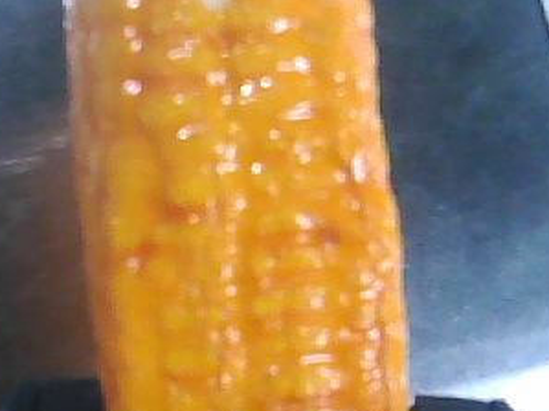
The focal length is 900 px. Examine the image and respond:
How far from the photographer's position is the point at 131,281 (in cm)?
8.7

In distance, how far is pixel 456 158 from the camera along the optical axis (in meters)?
0.19

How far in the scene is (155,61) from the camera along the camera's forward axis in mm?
89

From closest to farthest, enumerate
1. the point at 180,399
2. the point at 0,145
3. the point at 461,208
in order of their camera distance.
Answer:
the point at 180,399, the point at 0,145, the point at 461,208

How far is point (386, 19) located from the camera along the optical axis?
19.3cm

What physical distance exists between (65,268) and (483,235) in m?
0.09

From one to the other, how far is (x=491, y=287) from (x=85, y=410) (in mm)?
112

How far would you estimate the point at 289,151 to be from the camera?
0.296 feet

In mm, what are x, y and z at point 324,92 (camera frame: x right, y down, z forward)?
(5, -11, 93)

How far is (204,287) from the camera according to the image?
0.09 m

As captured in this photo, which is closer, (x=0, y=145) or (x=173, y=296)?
(x=173, y=296)

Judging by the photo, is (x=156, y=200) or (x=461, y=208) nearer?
(x=156, y=200)

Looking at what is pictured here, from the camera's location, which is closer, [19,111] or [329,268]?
[329,268]

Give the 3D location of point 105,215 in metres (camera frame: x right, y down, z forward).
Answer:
(-0.017, 0.001, 0.089)

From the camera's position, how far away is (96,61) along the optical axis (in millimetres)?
91

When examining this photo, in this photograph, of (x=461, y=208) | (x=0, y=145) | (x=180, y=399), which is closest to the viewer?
(x=180, y=399)

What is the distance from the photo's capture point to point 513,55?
0.20 metres

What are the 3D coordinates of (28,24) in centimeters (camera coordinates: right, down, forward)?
(-4.6, -3.3, 16.9)

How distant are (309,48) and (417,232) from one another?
3.96 inches

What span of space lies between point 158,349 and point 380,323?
0.02 metres

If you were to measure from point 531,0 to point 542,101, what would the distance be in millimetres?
23

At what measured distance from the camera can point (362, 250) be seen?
0.09 meters

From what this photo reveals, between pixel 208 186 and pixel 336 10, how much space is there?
2.4 cm
